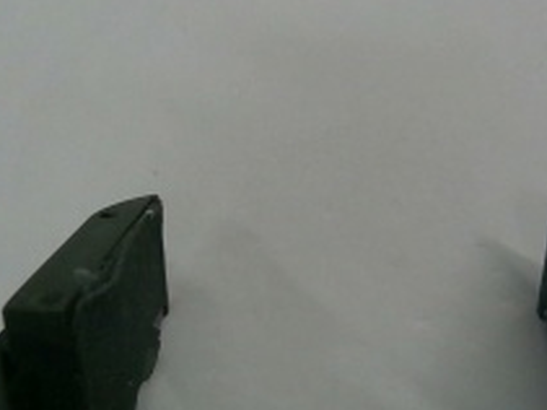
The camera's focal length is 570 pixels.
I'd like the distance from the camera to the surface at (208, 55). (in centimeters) 14.9
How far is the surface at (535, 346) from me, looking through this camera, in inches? 4.4
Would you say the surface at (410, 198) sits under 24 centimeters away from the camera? yep
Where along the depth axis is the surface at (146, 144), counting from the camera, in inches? 5.4
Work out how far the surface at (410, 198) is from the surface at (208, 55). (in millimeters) 65
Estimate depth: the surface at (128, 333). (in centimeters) 8.0
